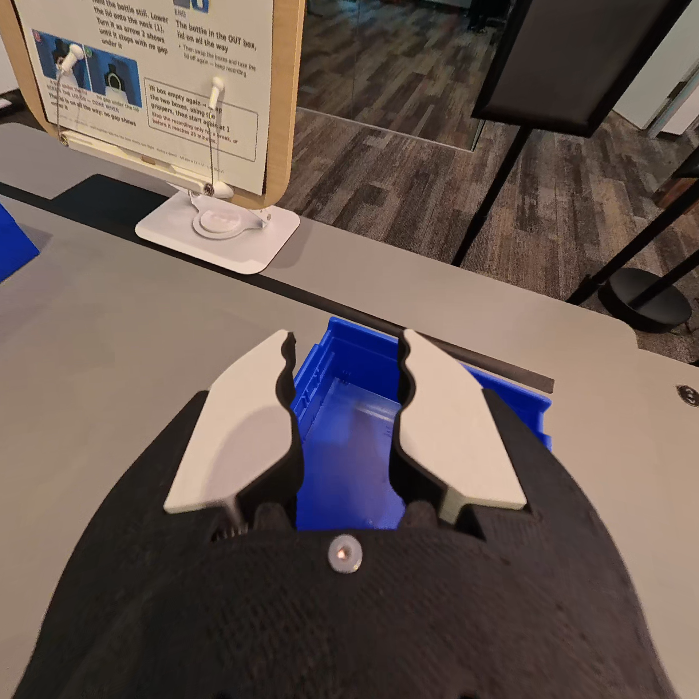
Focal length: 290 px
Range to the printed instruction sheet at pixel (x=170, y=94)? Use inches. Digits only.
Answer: 11.3
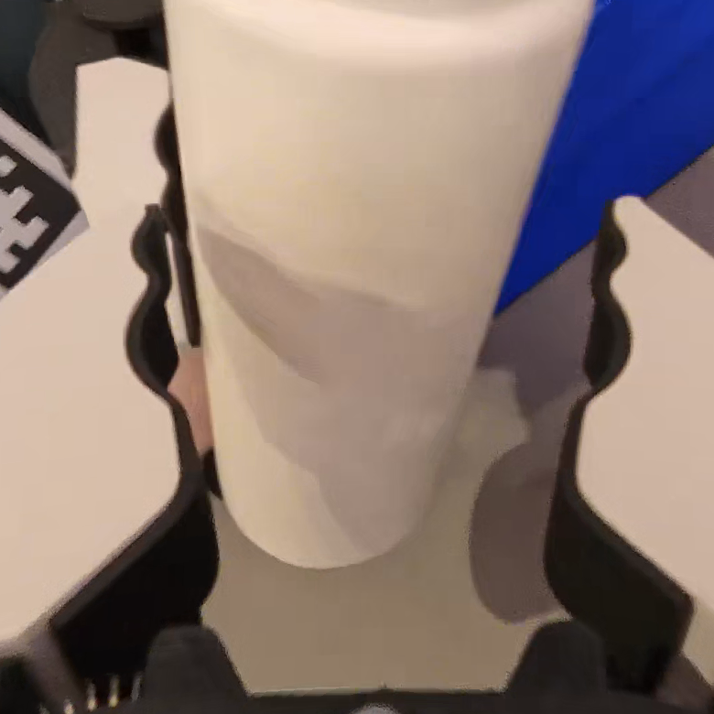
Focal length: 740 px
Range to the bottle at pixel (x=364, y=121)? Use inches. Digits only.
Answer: 4.2
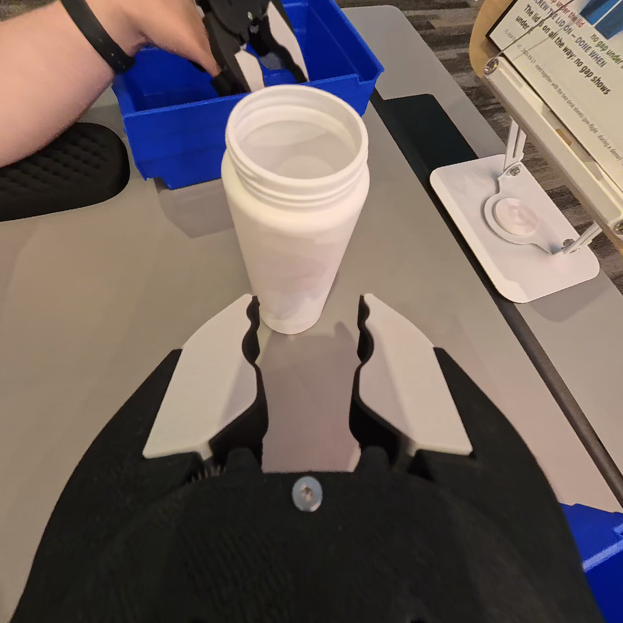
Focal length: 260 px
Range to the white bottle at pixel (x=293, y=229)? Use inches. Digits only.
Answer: 4.6
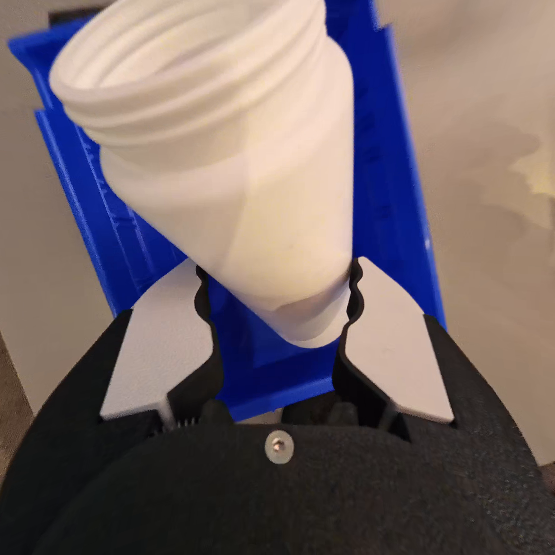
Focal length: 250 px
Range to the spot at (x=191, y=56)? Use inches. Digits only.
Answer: 2.6
